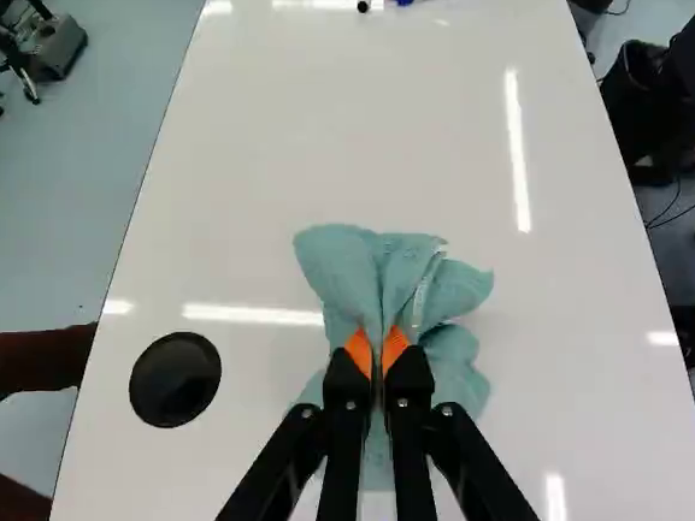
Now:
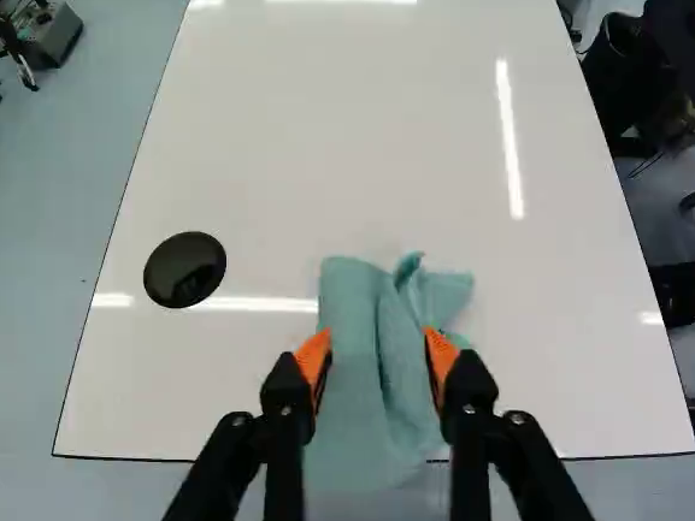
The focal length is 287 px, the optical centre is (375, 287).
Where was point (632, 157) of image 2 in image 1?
[647, 186]
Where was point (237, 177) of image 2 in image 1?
[235, 267]
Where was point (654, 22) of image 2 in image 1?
[682, 61]
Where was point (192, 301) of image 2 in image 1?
[181, 421]
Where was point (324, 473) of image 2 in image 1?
out of view
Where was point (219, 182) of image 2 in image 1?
[215, 272]
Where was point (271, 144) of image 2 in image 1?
[273, 227]
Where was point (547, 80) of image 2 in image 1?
[579, 153]
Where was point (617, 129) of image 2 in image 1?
[632, 158]
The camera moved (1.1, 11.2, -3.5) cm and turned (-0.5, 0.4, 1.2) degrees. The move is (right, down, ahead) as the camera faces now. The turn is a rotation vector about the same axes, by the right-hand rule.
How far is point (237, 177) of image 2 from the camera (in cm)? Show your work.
In image 1: (235, 267)
Lens distortion: small
With the camera's turn undone = (235, 267) rotated by (0.5, -0.4, -1.2) degrees = (232, 267)
Parallax in y = 267 - 177 = 90 px
Pixels from centre = 267 - 287 = -20 px
Depth = (focal length * move down - pixels from centre * move ahead) / parallax = (287 * 11.2 - (-20) * (-3.5)) / 90 = (3214.4 - 70) / 90 = 3144.4 / 90 = 34.9 cm
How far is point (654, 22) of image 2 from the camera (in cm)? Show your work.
In image 1: (682, 61)
Lens distortion: too large to triangulate
Estimated depth: about 68.4 cm
